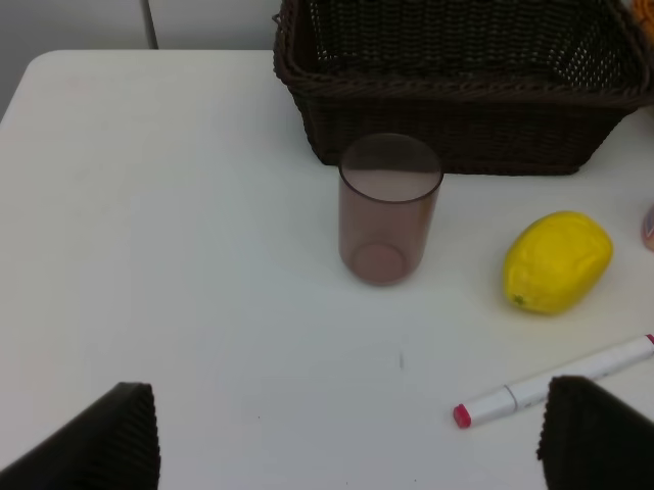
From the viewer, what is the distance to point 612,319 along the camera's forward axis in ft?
1.450

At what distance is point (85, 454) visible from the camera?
0.302ft

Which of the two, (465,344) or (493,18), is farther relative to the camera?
(493,18)

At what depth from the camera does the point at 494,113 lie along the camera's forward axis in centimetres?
46.7

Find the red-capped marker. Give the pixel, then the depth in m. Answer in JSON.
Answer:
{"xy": [529, 391], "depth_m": 0.393}

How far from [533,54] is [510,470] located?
1.326 ft

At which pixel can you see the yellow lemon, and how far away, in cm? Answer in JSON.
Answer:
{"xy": [557, 261], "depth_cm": 40.7}

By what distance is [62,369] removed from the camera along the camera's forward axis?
406 millimetres

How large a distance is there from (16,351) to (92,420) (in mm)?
358

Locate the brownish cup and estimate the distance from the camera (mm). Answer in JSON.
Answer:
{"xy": [388, 209], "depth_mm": 382}

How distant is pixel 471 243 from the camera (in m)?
0.486

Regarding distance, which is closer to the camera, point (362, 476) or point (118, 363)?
point (362, 476)

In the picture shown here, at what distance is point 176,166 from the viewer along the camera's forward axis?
0.534 meters

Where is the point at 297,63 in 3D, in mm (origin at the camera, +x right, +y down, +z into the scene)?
(-28, -147, 493)

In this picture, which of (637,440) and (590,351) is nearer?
(637,440)

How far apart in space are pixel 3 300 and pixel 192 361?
5.77 inches

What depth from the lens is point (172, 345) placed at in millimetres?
419

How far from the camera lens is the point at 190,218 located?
1.626ft

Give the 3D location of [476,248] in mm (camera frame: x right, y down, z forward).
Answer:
(112, 0, 483)

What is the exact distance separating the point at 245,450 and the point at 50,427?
0.394ft
